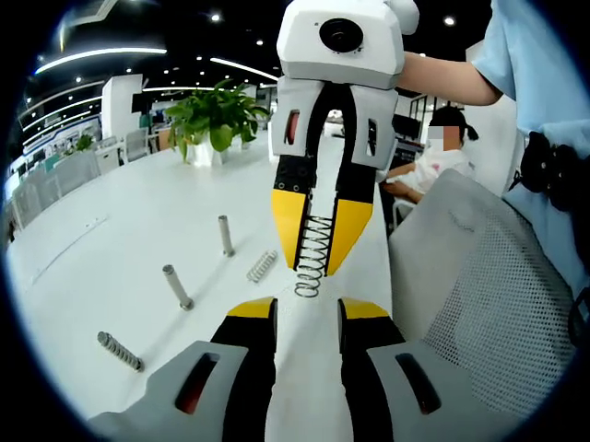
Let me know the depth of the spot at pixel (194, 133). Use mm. 528 mm
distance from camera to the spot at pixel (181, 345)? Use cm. 12.7 cm
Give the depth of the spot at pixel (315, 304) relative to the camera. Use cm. 19.6 cm
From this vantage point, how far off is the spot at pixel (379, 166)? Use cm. 11.1 cm
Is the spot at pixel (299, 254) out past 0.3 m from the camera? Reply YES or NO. NO
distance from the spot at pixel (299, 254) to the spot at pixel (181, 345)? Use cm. 15.1 cm
